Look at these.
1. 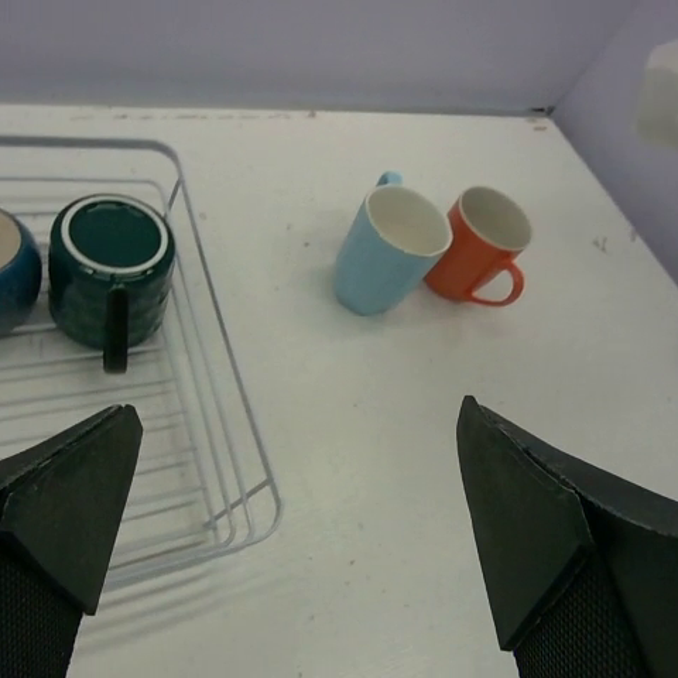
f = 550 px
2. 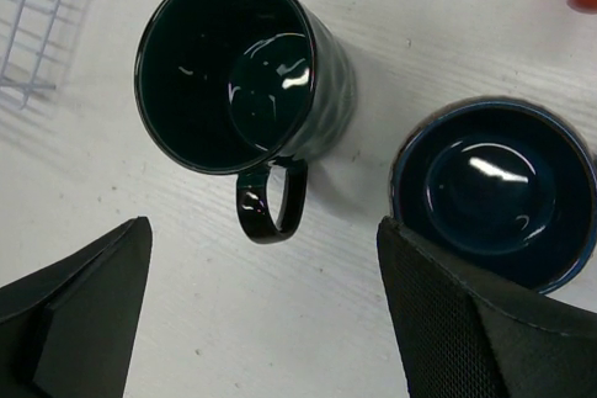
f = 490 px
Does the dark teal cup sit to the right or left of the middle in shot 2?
Right.

